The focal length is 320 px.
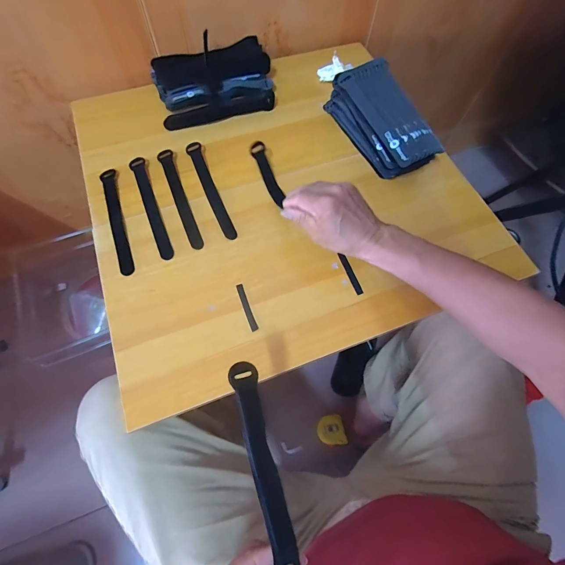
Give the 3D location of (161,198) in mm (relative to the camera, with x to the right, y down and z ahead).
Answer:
(-190, -133, 512)

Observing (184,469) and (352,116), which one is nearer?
(184,469)

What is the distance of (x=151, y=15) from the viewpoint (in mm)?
544

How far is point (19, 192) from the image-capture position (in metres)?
0.760

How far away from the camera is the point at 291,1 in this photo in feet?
1.957

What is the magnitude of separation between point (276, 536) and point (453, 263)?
1.060ft

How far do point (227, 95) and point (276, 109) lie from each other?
0.297ft

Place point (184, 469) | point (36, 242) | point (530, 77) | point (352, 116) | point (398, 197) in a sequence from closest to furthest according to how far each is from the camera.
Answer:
point (184, 469) < point (352, 116) < point (398, 197) < point (36, 242) < point (530, 77)

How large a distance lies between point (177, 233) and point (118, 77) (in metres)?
0.359

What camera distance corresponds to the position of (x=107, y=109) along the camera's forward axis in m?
0.578

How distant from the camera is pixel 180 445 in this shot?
0.405 meters

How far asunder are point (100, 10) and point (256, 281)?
1.619 ft

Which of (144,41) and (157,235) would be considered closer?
(157,235)

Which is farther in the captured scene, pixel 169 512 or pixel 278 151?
pixel 278 151

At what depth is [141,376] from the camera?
39.8cm

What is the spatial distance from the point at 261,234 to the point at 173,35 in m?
0.412

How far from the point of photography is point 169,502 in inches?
14.50

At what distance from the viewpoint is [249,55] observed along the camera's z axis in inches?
23.70

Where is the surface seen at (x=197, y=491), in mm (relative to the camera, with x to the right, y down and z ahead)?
(-101, 247, 383)

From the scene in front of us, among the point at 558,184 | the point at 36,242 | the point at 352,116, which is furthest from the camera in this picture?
the point at 558,184

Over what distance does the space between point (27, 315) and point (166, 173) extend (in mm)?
571

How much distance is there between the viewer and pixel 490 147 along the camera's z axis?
1173 mm

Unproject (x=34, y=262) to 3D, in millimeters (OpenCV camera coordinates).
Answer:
(-663, -53, 869)
